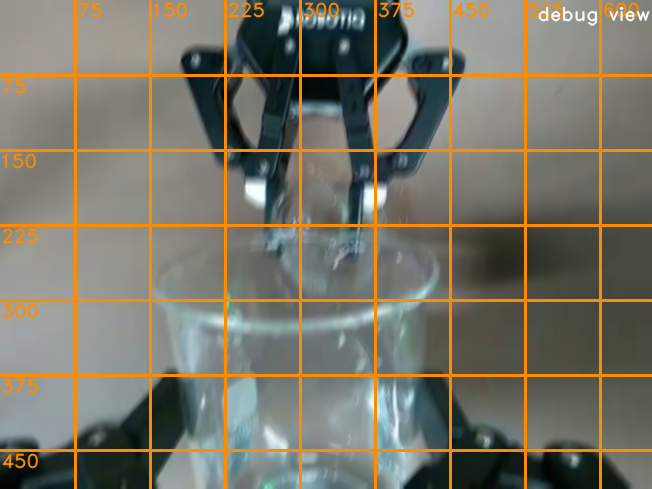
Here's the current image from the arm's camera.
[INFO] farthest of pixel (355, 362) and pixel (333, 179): pixel (333, 179)
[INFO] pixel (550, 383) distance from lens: 34.5 cm
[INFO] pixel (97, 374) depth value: 35.4 cm
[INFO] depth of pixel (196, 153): 36.7 cm
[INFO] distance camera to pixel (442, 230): 35.7 cm
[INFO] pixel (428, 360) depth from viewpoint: 34.9 cm
